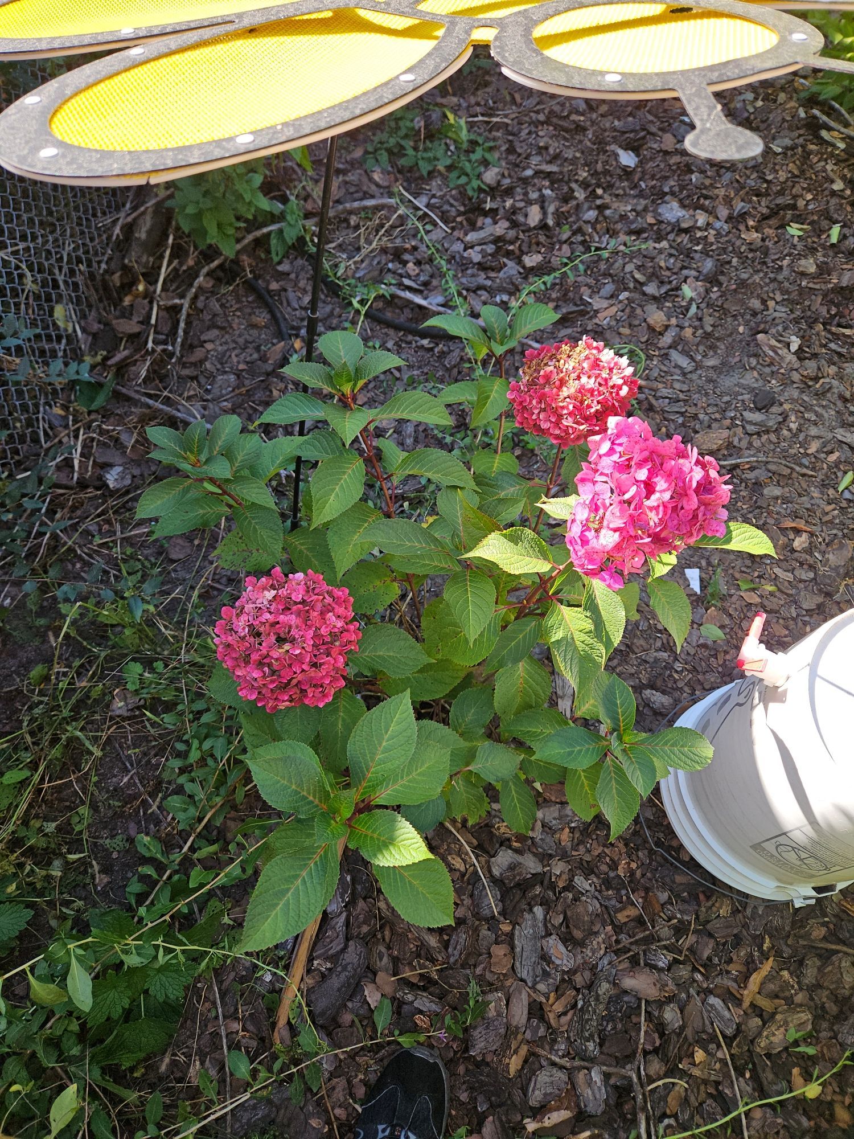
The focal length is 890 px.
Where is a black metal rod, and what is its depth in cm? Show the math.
Position in the image: (314, 308)
Edge pixels: (290, 527), (335, 134)
Apparent size = sqrt((335 - 290)^2 + (527 - 134)^2) = 396 px
Real size ≈ 44.4 cm
Distance from the camera = focal length * real size / apparent size = 890 * 44.4 / 396 = 99.8 cm
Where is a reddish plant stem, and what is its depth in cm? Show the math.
Position in the image: (388, 504)
Edge pixels: (365, 427), (420, 621)
Apparent size = sqrt((420 - 365)^2 + (621 - 427)^2) = 202 px
Real size ≈ 20.7 cm
Distance from the camera = focal length * real size / apparent size = 890 * 20.7 / 202 = 91.2 cm
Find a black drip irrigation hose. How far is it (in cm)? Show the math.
Position in the image: (339, 293)
Edge pixels: (243, 279), (451, 336)
Apparent size = sqrt((451 - 243)^2 + (336 - 279)^2) = 216 px
Real size ≈ 40.1 cm
Distance from the camera = focal length * real size / apparent size = 890 * 40.1 / 216 = 165.2 cm
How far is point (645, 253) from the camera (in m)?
1.696
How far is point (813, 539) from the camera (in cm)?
140.8
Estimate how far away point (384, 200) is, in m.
1.798
